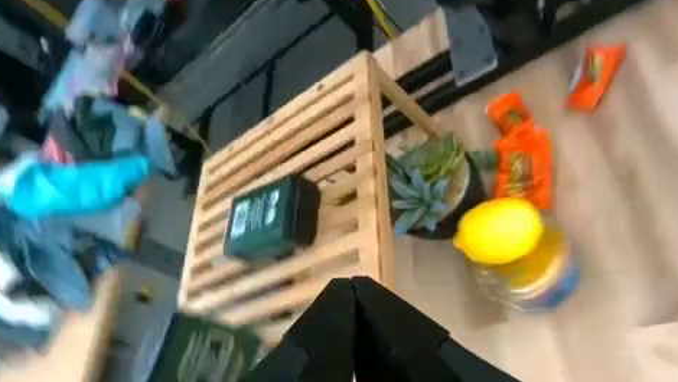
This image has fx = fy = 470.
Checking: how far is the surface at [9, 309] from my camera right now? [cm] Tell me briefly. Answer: In camera coordinates, the surface at [9, 309] has a depth of 115.1 cm.
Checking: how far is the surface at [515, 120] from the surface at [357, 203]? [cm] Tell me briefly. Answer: Taking depth into account, the surface at [515, 120] and the surface at [357, 203] are 21.1 cm apart.
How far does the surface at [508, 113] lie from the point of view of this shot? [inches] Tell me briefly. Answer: The distance between the lens and the surface at [508, 113] is 18.8 in.
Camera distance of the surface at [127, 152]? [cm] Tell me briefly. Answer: In camera coordinates, the surface at [127, 152] has a depth of 120.5 cm.
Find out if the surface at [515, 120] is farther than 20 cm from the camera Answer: yes
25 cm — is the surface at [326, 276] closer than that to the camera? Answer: no
